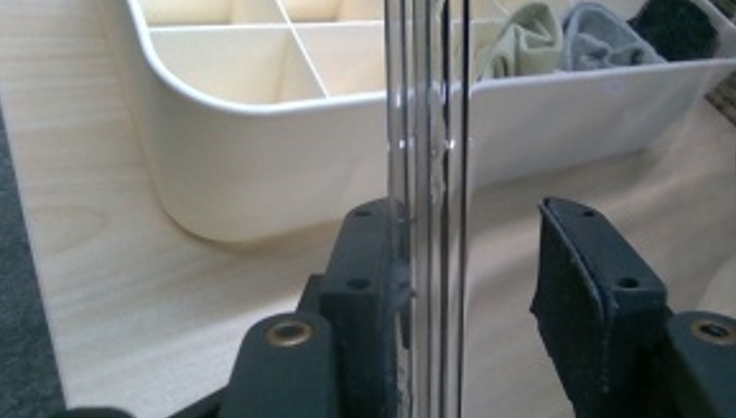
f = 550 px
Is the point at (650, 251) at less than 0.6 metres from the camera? Yes.
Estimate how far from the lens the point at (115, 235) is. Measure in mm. 196 millimetres.
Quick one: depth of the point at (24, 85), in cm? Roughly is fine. 22 centimetres.
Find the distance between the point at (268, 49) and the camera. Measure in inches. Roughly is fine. 8 inches.
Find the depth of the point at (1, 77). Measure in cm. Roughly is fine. 22 centimetres.
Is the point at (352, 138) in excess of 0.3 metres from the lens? No.
